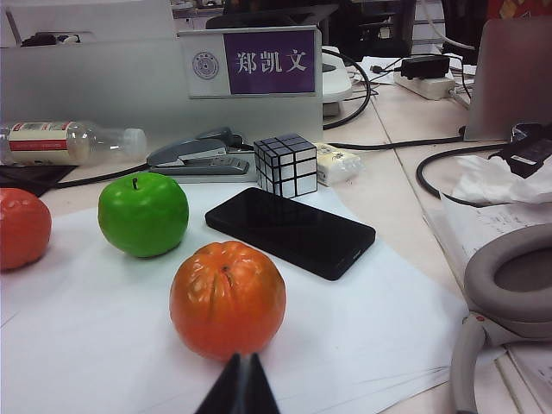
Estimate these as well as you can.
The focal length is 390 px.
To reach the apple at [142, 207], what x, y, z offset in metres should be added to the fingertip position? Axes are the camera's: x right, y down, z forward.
(-0.111, -0.036, 0.246)
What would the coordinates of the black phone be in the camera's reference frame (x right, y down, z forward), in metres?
(0.039, 0.034, 0.364)
